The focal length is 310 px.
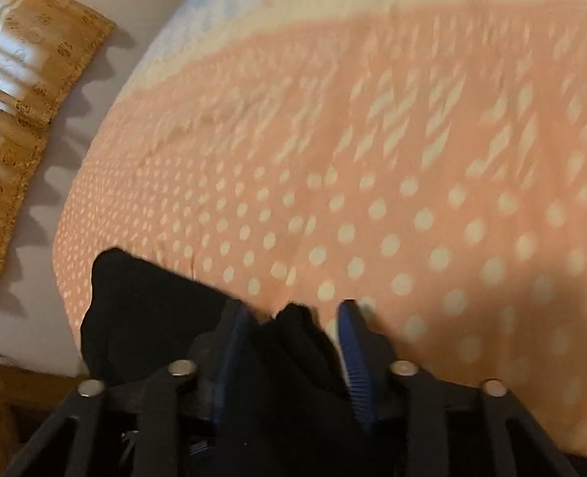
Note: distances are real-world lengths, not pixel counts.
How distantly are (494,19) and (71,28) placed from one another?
169.6cm

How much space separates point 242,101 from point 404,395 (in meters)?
0.266

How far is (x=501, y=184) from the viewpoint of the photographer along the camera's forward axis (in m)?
0.119

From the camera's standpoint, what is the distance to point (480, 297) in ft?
0.365

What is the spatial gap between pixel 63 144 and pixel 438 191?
167.3 centimetres

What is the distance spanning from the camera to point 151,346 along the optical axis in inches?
7.86

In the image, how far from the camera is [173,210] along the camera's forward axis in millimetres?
273

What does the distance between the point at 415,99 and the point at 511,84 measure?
61mm

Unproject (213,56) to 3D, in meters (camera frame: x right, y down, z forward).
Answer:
(-0.105, -0.241, 0.353)

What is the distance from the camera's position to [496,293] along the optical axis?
10.8 cm

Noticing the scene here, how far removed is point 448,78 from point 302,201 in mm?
120

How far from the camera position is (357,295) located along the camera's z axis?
5.78 inches

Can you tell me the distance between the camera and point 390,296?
0.137m

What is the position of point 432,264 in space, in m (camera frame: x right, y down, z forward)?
(0.062, 0.012, 0.129)

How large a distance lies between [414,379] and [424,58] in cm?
18.8

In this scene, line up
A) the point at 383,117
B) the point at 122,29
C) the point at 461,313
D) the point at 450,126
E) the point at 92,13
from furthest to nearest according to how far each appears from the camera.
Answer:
the point at 122,29
the point at 92,13
the point at 383,117
the point at 450,126
the point at 461,313

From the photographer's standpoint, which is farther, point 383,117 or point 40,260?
point 40,260

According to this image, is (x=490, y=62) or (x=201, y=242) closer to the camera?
(x=490, y=62)

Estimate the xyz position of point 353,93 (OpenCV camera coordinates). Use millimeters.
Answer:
(41, -98, 192)

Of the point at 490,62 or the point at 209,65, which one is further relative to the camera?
the point at 209,65

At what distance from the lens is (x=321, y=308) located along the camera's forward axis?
15.7cm

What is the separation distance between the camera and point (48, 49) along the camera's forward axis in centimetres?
91.5

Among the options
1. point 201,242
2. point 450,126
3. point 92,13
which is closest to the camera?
point 450,126
